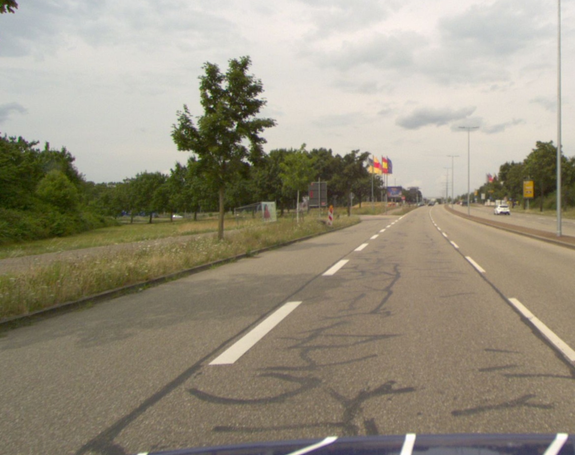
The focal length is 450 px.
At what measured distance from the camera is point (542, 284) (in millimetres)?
7932

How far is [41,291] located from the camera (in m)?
9.25

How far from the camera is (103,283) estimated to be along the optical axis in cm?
1030

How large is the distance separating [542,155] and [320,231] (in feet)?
131

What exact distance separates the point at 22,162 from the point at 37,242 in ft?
50.5

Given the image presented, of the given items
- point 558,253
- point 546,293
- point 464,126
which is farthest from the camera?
point 464,126

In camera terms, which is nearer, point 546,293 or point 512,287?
point 546,293

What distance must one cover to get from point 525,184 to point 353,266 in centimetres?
6911

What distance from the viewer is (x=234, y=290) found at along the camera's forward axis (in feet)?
33.3

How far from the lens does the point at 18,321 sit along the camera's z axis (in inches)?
313

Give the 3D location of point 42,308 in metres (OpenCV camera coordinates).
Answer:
(-3.64, 1.27, 8.57)

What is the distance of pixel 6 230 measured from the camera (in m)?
40.4

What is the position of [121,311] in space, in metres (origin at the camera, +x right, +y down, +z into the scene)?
(-2.65, 1.45, 8.97)

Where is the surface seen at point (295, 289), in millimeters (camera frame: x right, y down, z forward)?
(315, 1301, 9870)

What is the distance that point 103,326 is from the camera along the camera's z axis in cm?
791

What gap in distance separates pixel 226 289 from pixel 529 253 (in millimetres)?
9153

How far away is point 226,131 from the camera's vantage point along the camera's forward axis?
1608 cm

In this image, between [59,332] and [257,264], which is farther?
[257,264]

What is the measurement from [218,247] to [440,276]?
9285 millimetres

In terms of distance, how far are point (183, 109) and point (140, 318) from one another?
10406 mm

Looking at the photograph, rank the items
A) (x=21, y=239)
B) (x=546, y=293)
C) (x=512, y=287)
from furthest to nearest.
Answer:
(x=21, y=239) > (x=512, y=287) > (x=546, y=293)

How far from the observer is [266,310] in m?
8.04

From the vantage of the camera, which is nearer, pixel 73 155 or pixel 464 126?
pixel 464 126
